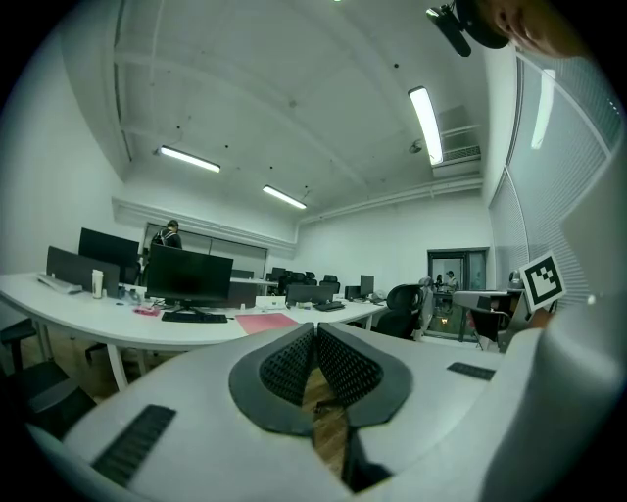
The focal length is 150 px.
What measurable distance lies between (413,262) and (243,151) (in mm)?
4112

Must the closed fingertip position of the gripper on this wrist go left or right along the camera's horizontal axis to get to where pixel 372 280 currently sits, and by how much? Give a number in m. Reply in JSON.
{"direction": "right", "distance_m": 1.175}

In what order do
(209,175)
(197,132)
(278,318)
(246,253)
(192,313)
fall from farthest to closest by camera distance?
(246,253), (209,175), (197,132), (278,318), (192,313)

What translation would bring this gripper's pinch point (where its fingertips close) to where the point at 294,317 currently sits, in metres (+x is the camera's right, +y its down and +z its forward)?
(-0.191, 0.558, 1.157)

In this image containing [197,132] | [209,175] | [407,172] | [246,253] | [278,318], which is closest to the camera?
[278,318]

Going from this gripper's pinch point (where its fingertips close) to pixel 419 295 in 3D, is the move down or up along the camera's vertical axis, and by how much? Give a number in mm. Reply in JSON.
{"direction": "down", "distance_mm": 214}

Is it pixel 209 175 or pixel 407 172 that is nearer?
pixel 407 172

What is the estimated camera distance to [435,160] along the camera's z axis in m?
1.552

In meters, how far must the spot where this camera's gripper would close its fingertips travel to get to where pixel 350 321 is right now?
1.555

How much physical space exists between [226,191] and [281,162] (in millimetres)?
1849

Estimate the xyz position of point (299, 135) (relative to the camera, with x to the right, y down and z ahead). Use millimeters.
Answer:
(-271, -2034, 2233)

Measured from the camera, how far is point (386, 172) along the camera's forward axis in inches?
112.39

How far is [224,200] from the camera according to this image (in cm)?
353.7

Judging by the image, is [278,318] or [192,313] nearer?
[192,313]

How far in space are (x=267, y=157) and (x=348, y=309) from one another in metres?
3.205

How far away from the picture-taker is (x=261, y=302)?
1588 mm

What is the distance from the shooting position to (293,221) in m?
5.045

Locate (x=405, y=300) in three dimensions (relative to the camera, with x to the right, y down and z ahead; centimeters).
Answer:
(56.9, 31.8, 81.8)

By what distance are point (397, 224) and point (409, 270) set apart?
103.9 cm

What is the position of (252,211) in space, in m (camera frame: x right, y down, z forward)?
(-1.830, -1.143, 4.075)

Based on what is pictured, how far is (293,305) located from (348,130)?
2.820 m

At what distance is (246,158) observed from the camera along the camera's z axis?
2.709m

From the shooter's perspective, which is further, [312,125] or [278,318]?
[312,125]

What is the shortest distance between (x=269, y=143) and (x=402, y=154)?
8.330 ft

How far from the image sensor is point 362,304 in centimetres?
215.9

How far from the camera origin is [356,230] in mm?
3686

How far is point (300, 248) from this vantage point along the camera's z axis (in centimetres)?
503.0
